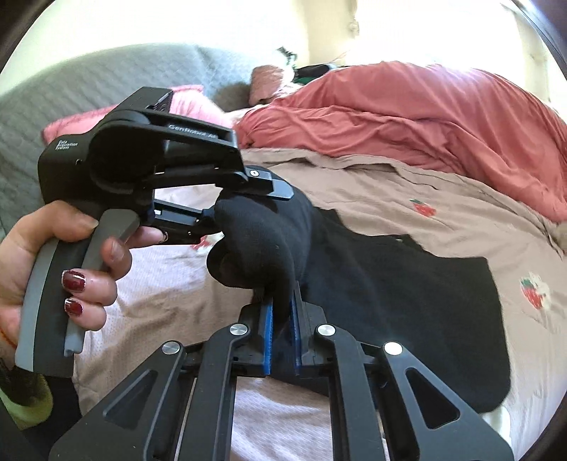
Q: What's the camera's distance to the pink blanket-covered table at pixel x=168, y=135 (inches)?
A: I can't tell, because I don't see any pink blanket-covered table.
